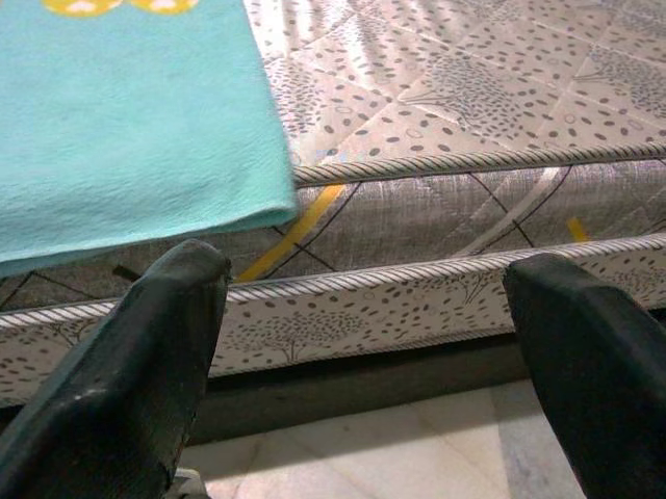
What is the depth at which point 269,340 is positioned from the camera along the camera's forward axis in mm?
339

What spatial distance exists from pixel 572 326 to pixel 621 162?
282 millimetres

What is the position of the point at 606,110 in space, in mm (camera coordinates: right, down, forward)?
(211, -104, 325)

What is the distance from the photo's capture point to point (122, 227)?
8.76 inches

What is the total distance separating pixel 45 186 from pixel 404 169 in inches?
7.94

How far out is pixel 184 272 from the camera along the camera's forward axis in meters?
0.079

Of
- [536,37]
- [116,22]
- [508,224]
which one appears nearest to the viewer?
[508,224]

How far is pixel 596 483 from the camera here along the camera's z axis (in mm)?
69

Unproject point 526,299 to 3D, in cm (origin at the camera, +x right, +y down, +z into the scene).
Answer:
(4.2, 1.2, 9.1)

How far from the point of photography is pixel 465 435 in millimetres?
600

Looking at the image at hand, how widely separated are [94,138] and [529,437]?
65.3 cm

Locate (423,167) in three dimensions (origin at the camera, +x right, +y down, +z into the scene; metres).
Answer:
(0.056, -0.048, 0.261)

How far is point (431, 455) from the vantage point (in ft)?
1.901

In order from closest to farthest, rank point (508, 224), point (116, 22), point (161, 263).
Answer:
point (161, 263) < point (508, 224) < point (116, 22)

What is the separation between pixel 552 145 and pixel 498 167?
54mm

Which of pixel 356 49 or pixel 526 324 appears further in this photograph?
pixel 356 49

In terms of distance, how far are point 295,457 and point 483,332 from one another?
1.017ft

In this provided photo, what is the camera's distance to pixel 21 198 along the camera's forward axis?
221mm

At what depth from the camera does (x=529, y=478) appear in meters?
0.574

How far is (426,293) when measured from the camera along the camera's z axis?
0.322 metres

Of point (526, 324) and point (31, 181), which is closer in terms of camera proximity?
point (526, 324)

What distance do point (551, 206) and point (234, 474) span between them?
19.12 inches

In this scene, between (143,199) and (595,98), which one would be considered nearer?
(143,199)
